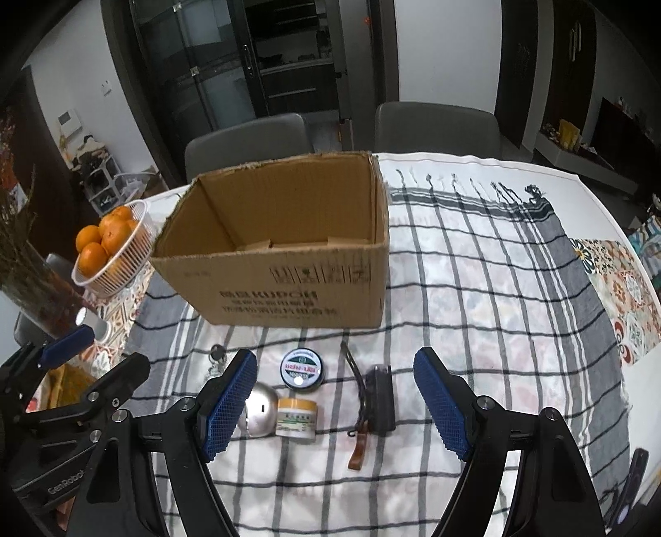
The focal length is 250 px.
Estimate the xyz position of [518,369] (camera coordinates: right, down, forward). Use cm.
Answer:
(22.5, 10.4, 23.9)

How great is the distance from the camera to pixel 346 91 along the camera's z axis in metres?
1.203

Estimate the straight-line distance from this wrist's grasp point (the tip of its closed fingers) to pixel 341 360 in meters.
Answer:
0.160

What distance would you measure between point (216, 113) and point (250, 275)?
1.538 m

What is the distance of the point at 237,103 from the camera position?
113.2cm

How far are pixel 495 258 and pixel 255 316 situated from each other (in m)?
0.354

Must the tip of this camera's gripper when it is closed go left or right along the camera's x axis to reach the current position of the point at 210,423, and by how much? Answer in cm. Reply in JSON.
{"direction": "left", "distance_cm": 4.1}

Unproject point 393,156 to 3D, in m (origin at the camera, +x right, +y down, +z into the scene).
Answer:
(0.138, -0.300, 0.532)

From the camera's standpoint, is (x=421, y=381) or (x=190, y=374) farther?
(x=190, y=374)

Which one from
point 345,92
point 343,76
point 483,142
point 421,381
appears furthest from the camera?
point 345,92

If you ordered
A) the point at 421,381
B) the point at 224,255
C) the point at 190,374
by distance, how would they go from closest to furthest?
the point at 421,381
the point at 224,255
the point at 190,374

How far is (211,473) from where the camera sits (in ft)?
0.689

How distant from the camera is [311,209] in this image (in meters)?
0.328

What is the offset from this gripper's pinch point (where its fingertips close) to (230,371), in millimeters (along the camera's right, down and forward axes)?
(-43, -1, -37)

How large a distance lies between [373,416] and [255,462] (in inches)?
5.57

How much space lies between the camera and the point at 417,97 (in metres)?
1.017

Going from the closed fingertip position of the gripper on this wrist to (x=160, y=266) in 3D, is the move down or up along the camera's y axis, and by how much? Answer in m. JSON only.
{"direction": "up", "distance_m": 0.055}

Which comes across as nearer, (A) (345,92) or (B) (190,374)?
(B) (190,374)

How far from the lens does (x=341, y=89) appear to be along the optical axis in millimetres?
1190

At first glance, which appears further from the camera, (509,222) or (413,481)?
(509,222)

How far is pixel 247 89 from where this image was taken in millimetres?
1043

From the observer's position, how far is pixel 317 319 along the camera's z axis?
10.94 inches

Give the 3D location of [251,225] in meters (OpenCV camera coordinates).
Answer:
(-0.121, -0.087, 0.355)

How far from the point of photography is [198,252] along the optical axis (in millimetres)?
297

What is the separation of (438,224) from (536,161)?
8.499ft

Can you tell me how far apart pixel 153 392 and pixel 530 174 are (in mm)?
919

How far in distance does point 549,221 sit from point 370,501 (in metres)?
0.551
